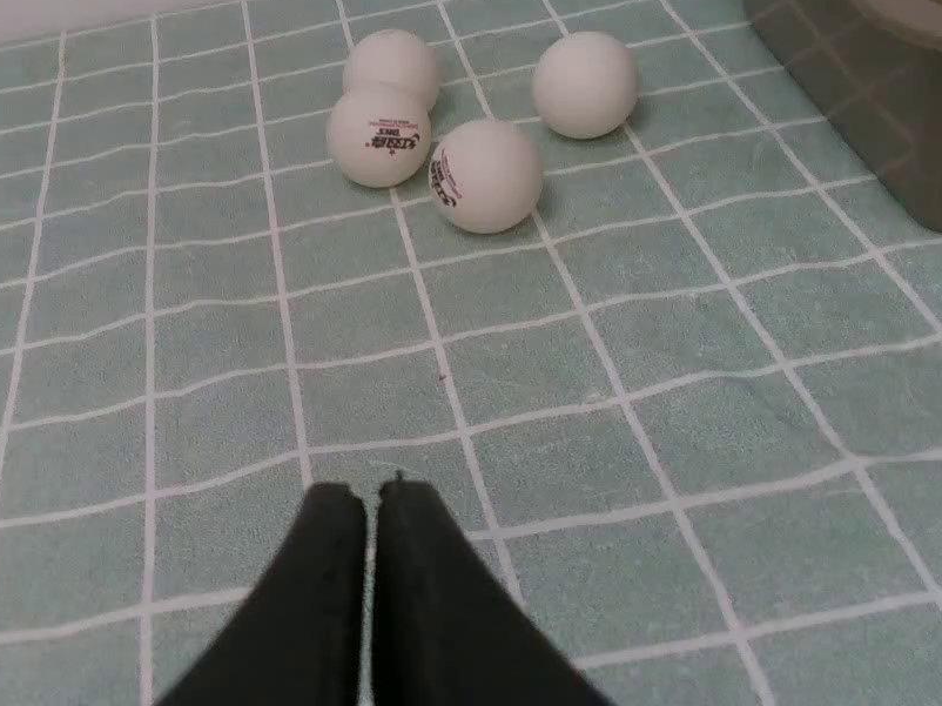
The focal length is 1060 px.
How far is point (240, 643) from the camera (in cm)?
8.3
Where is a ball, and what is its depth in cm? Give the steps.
Position in the image: (584, 85)
Endpoints: (532, 85), (638, 85)
Apparent size = 638 - 532 = 106 px
Real size ≈ 3.8 cm
Distance from the camera = focal length × real size / apparent size = 1060 × 3.8 / 106 = 38.0 cm
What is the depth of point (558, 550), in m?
0.272
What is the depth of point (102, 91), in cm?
49.8
